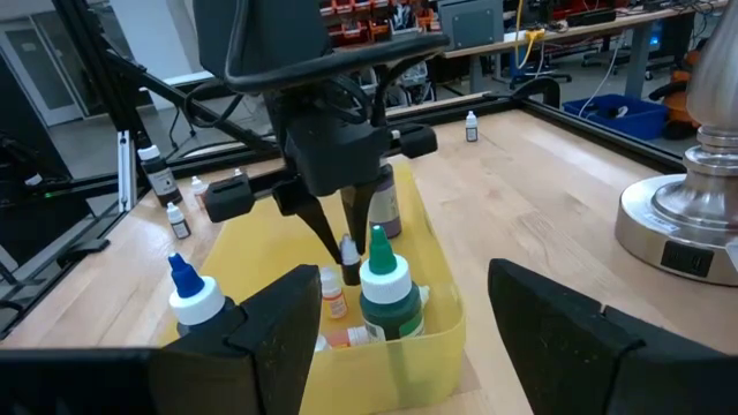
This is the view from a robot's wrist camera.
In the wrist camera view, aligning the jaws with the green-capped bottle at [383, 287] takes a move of 0.4 cm left and 5.0 cm down.
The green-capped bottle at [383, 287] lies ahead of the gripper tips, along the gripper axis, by 7.1 cm.
